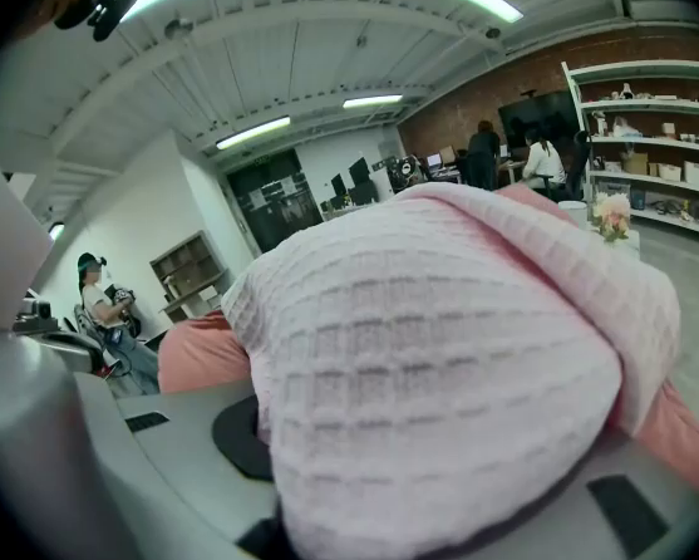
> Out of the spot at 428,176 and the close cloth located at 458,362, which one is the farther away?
the spot at 428,176
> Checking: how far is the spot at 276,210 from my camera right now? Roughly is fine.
4.9 meters
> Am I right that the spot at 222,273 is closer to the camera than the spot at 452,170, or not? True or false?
true
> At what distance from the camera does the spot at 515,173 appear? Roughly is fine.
2.4 meters
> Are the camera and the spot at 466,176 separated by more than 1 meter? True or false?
true
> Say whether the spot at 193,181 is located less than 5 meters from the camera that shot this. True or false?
true
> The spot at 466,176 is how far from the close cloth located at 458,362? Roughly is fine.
3.5 meters
